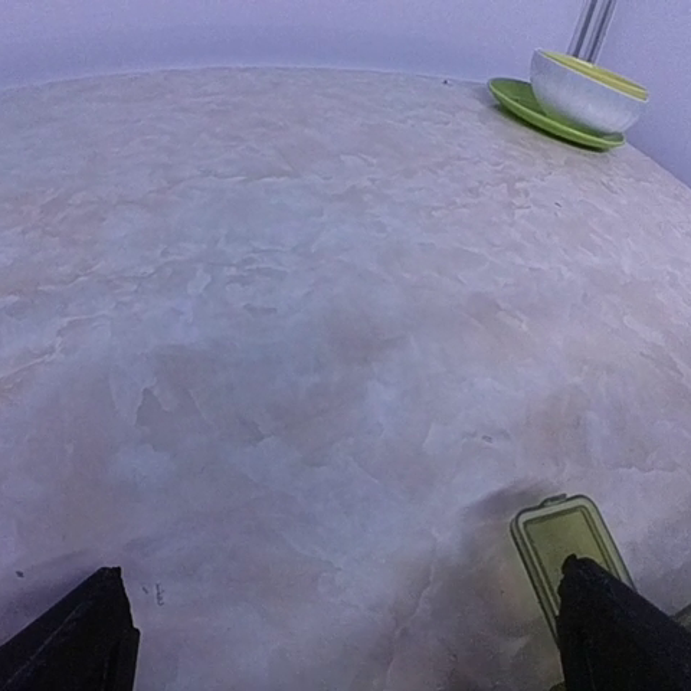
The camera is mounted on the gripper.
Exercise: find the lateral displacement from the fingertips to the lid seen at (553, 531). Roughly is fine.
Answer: Probably 5 cm to the right.
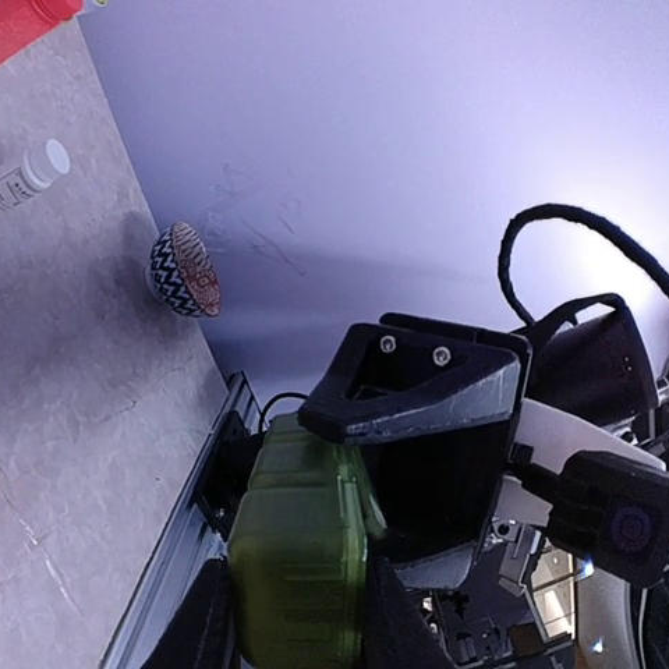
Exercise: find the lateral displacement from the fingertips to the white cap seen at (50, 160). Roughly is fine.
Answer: Probably 16 cm to the left.
